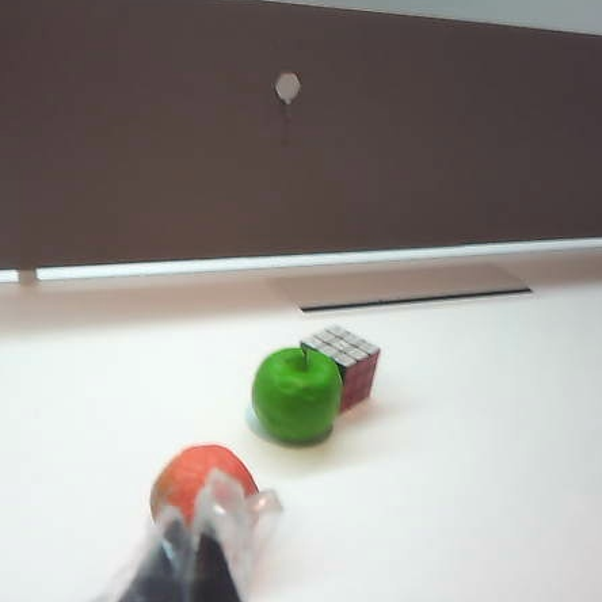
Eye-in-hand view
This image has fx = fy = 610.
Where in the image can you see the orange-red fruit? (199, 483)
